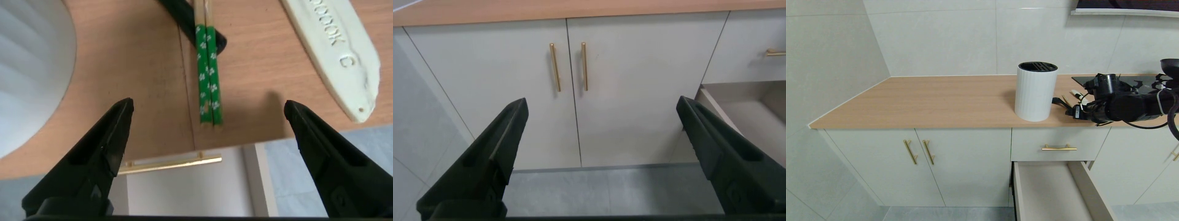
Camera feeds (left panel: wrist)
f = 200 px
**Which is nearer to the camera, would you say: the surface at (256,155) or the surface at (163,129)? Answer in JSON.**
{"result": "surface at (163,129)"}

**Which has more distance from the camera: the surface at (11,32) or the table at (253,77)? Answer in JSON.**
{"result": "table at (253,77)"}

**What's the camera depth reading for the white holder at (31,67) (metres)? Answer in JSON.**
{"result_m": 0.124}

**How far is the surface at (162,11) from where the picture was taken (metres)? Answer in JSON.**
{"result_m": 0.178}

